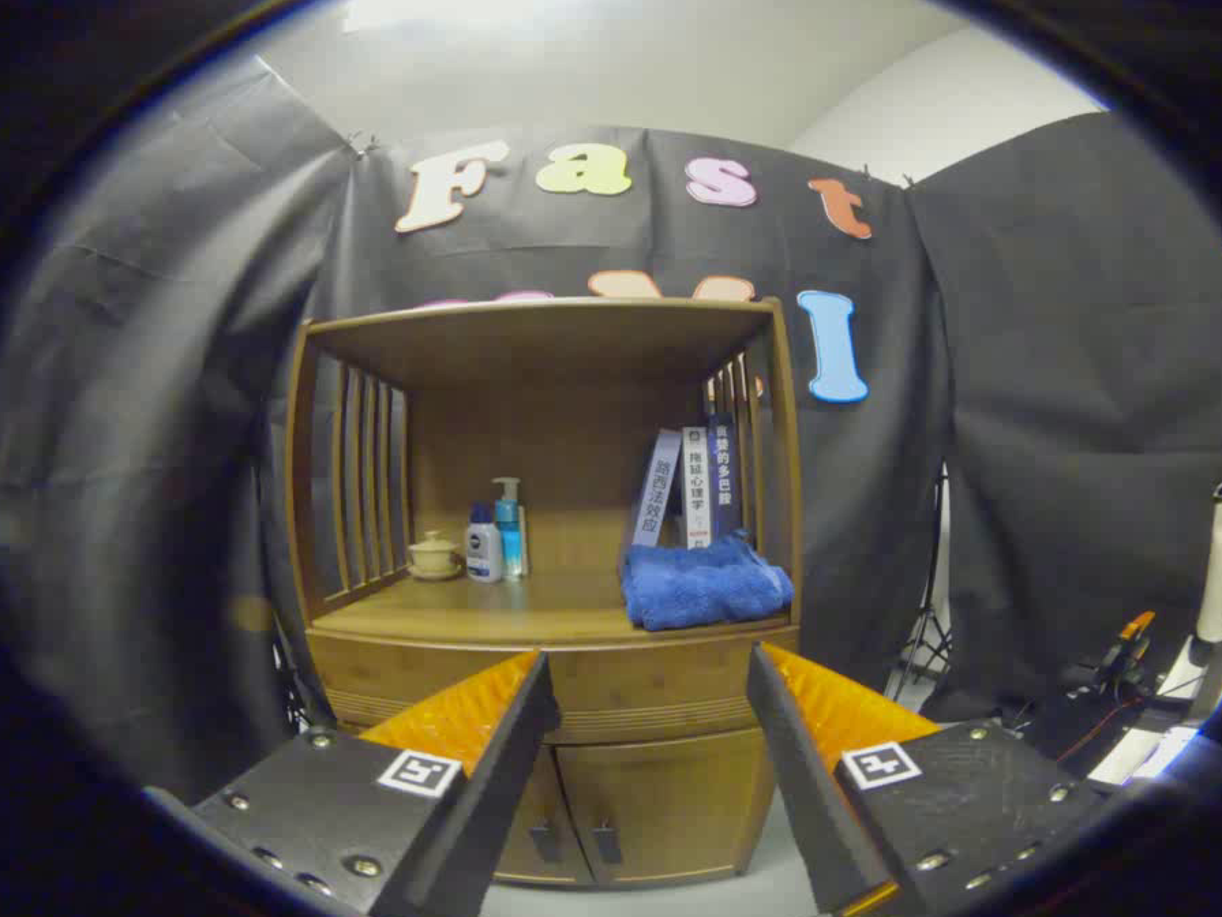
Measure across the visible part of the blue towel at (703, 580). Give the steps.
Physical size: about 16.6 cm
Edges: (623, 592), (783, 570)
Size in the image = sqrt((783 - 623)^2 + (592 - 570)^2) = 162 px
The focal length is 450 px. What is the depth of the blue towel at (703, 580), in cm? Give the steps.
Depth = focal length * physical size / size in the image = 450 * 16.6 / 162 = 46.1 cm
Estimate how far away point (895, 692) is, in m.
1.126
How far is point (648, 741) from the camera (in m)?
0.406
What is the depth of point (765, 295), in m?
0.934
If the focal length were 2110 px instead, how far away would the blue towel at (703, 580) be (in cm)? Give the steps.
Depth = focal length * physical size / size in the image = 2110 * 16.6 / 162 = 216.2 cm
